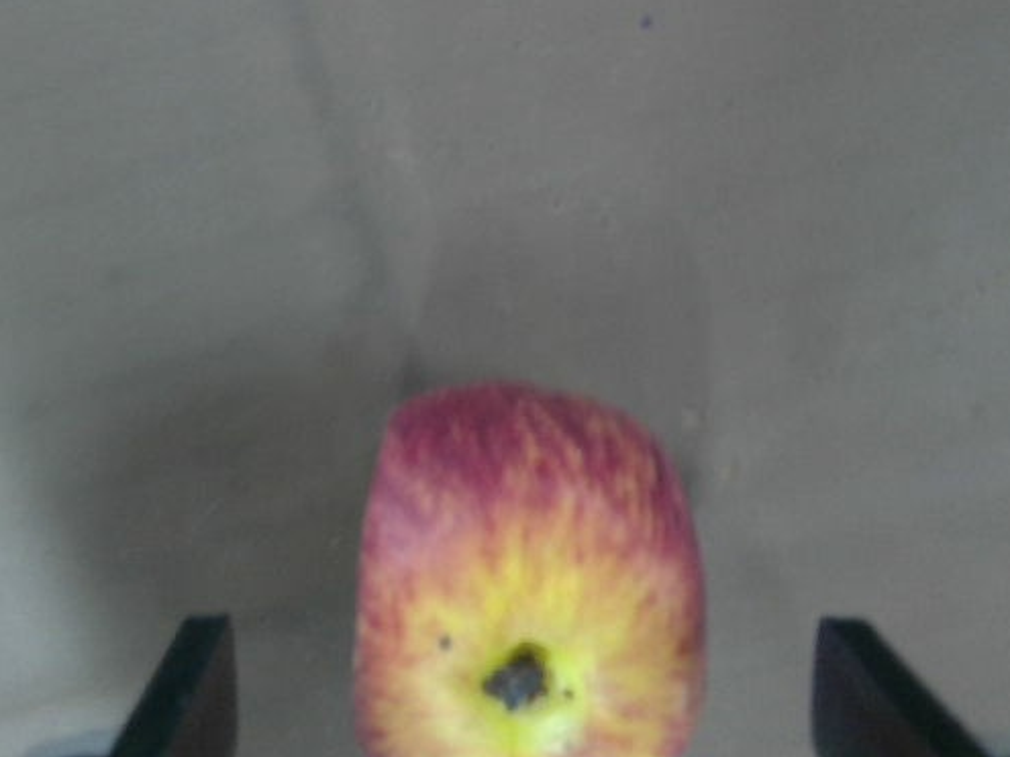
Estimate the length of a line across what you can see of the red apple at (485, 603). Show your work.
Physical span ≈ 4.9 cm
Endpoints: (358, 603), (702, 603)
Span in the image = 702 - 358 = 344 px
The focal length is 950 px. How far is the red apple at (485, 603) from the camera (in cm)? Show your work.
Distance = focal length · physical span / span in the image = 950 · 4.9 / 344 = 13.5 cm
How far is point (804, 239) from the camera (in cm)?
18.1
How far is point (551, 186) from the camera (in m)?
0.180
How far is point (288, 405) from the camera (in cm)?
18.9
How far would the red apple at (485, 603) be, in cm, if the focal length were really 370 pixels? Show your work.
Distance = focal length · physical span / span in the image = 370 · 4.9 / 344 = 5.3 cm
